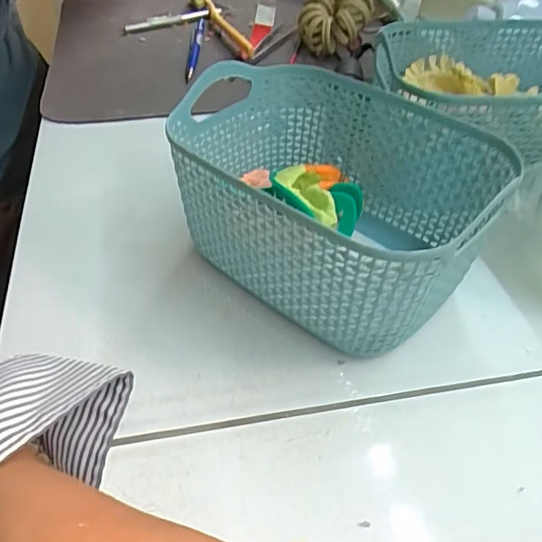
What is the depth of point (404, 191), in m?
0.240
